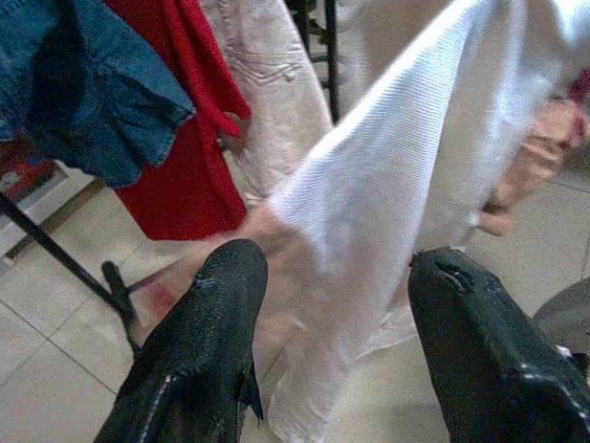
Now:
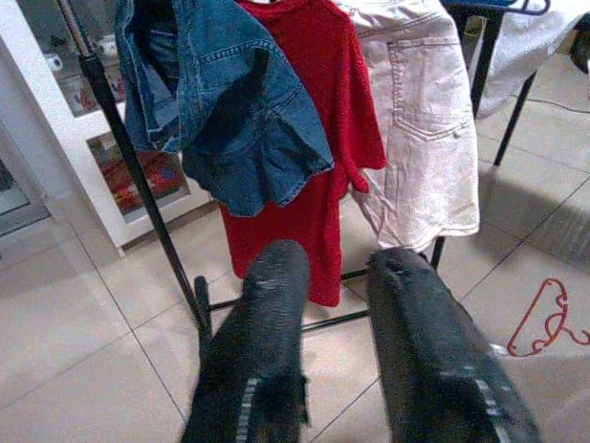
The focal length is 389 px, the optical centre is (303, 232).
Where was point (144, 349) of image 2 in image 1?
[67, 352]
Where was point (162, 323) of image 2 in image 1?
[79, 322]
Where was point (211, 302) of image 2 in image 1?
[128, 284]
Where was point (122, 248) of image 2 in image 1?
[8, 256]
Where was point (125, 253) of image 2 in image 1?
[14, 260]
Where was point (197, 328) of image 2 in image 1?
[118, 316]
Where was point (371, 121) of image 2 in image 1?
[220, 55]
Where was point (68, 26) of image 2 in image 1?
out of view
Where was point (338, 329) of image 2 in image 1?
hidden
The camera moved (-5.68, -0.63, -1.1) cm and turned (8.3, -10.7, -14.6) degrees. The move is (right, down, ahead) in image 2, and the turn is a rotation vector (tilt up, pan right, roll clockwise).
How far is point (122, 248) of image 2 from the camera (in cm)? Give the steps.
Match in image 1: (8, 256)
Lens distortion: small
Corrected for the turn = (8, 256) rotated by (-8.3, 10.7, 14.6) degrees = (104, 248)
Parallax in x = 104 - 122 = -18 px
Pixels from centre = 104 - 303 = -199 px
Depth = (focal length × move right - pixels from centre × move ahead) / parallax = (389 × (-5.68) - (-199) × (-1.1)) / (-18) = (-2209.52 - 218.9) / (-18) = -2428.42 / (-18) = 134.9 cm
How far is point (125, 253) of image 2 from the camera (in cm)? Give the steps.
Match in image 1: (14, 260)
Lens distortion: small
Corrected for the turn = (14, 260) rotated by (-8.3, 10.7, 14.6) degrees = (107, 253)
Parallax in x = 107 - 125 = -18 px
Pixels from centre = 107 - 303 = -196 px
Depth = (focal length × move right - pixels from centre × move ahead) / parallax = (389 × (-5.68) - (-196) × (-1.1)) / (-18) = (-2209.52 - 215.6) / (-18) = -2425.12 / (-18) = 134.7 cm
